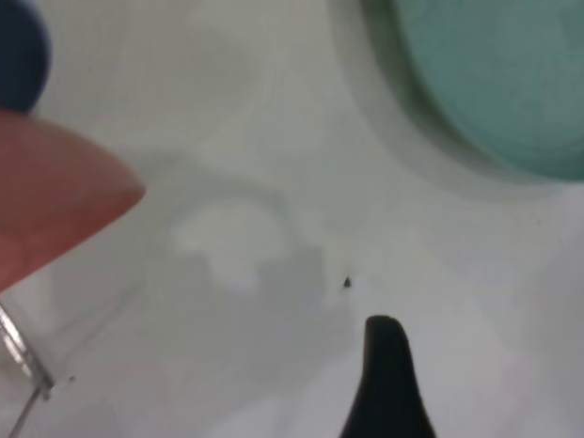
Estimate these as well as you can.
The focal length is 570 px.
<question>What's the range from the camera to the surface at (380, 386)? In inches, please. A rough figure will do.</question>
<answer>about 4 inches</answer>
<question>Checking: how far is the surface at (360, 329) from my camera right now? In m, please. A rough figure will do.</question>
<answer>about 0.27 metres</answer>
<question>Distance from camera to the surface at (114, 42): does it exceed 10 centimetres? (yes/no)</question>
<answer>yes</answer>
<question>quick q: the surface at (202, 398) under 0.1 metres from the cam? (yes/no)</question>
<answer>no</answer>
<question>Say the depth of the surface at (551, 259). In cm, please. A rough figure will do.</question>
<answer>about 31 centimetres</answer>
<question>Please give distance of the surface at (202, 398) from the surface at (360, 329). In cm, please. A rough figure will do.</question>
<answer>about 8 centimetres</answer>
